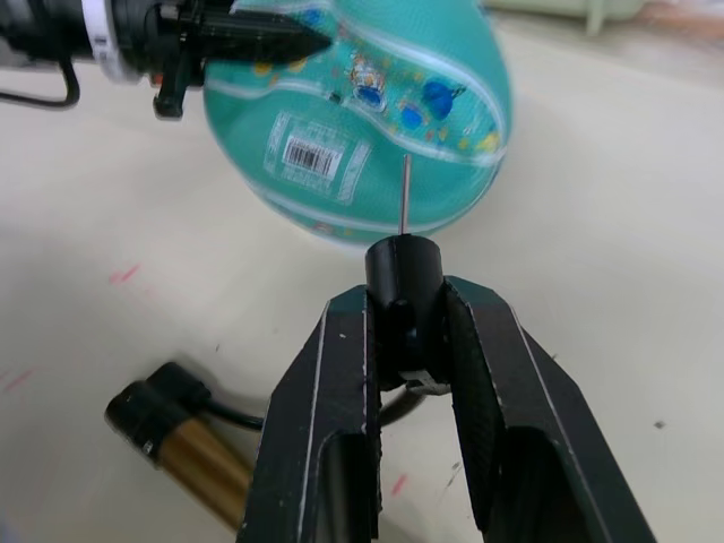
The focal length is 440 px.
Depth reading at the spot at 201,43, in centimetres?
Answer:
23.5 centimeters
Between the spot at 415,119 and the spot at 299,404, which is nearer the lens?
Answer:
The spot at 299,404
What distance separates the spot at 489,164 from the camera, in centimetres?
Answer:
21.5 centimeters
From the spot at 299,404, how far is the spot at 201,43, in centimetres?
Answer:
23.3 centimeters
Estimate the distance between the camera and the spot at 499,320. (Unit: centimetres)
Answer:
7.6 centimeters
How far is the spot at 231,152 from me, looking through this camera, in centimetres?
Answer:
25.4 centimeters
Along the viewing direction, how far away is the spot at 437,212, in centimetres?
Answer:
22.4 centimeters
